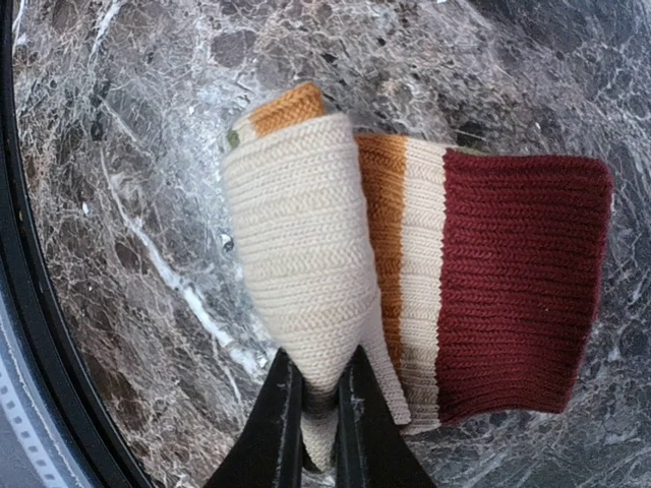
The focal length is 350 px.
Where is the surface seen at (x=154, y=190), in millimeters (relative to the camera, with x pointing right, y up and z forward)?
(-58, 20, 116)

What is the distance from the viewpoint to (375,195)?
0.280 feet

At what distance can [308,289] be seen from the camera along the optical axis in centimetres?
7.1

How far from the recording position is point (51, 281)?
0.440ft

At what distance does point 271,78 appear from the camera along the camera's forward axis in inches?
4.09

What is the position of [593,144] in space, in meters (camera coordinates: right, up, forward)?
(0.086, 0.031, 0.082)

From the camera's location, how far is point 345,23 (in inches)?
3.82

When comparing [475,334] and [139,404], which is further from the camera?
[139,404]

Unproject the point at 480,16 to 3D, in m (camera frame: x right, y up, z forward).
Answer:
(0.053, 0.073, 0.087)

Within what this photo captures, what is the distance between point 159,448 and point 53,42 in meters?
0.214

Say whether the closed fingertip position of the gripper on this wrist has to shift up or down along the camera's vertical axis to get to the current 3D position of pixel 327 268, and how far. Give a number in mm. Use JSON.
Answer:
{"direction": "up", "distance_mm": 25}

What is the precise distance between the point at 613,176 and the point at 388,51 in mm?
82

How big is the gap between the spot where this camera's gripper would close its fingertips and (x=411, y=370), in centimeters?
2.6

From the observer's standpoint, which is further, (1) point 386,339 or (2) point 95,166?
(2) point 95,166

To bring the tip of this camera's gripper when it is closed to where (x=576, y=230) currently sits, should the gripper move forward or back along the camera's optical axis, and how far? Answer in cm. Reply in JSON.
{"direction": "back", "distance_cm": 1.7}

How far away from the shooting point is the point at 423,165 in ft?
0.268

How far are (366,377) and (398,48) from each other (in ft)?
0.305

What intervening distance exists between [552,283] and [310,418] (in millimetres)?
65

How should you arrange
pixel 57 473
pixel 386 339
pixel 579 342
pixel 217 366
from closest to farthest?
1. pixel 579 342
2. pixel 386 339
3. pixel 217 366
4. pixel 57 473

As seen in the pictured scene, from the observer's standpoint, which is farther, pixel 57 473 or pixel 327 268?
pixel 57 473

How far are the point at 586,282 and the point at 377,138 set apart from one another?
0.204 feet

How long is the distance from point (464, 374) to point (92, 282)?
0.466ft

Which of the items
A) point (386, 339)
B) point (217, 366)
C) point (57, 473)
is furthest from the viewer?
point (57, 473)

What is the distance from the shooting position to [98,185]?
0.404ft

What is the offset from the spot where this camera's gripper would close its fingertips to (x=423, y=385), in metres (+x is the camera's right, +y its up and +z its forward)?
(0.028, -0.008, 0.006)

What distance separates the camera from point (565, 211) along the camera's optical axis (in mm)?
65

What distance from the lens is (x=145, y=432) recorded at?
0.412 feet
